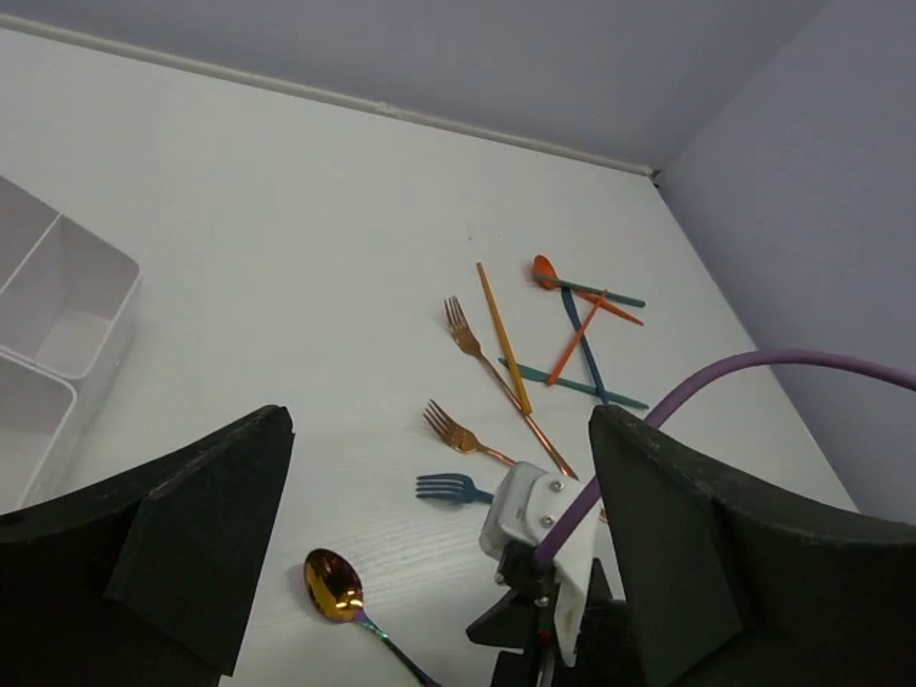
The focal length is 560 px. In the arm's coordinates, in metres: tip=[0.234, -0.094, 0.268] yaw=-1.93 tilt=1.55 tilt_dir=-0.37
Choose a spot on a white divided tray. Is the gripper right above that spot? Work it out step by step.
White divided tray: at (67, 285)
Going straight down, the gripper lands at: (255, 615)
Error right in the picture ≈ -0.164 m
Error up in the picture ≈ 0.175 m
Picture right, in the arm's axes = (cos(yaw), sin(yaw)) = (cos(-1.93), sin(-1.93)) = (-0.352, -0.936)
Picture up, in the arm's axes = (-sin(yaw), cos(yaw)) = (0.936, -0.352)
Move = error right · picture right + error up · picture up = -0.164 · (-0.352, -0.936) + 0.175 · (0.936, -0.352) = (0.222, 0.092) m
Target = tip + move = (0.234, -0.094) + (0.222, 0.092) = (0.456, -0.002) m
Distance to move = √(0.222² + 0.092²) = 0.240 m
Lined up (within 0.02 m)? 0.240 ≥ 0.02, so no
